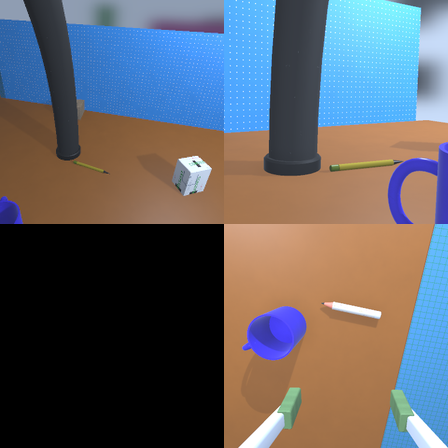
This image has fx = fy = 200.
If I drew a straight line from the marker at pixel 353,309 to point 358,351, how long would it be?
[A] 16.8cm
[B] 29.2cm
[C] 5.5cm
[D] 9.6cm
[D] 9.6cm

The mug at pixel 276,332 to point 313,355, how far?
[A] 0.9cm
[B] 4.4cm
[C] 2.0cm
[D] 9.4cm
[D] 9.4cm

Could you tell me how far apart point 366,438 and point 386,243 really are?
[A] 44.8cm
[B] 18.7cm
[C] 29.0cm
[A] 44.8cm

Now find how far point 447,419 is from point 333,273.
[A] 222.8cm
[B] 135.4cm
[B] 135.4cm

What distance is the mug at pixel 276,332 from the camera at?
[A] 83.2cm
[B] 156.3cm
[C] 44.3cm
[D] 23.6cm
[C] 44.3cm

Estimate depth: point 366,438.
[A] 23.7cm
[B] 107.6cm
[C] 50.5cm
[C] 50.5cm

